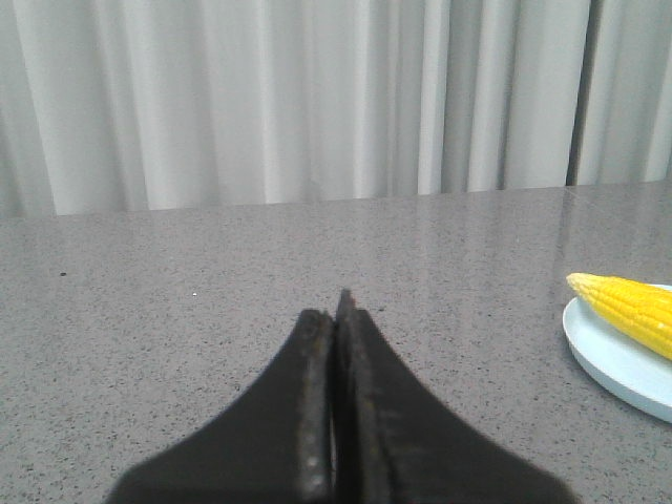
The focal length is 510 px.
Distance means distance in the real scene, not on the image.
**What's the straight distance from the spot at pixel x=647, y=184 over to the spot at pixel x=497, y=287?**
46.9 cm

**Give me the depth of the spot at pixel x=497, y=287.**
51.8 cm

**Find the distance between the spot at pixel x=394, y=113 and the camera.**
77.9 cm

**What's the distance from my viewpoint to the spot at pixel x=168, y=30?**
69.8 cm

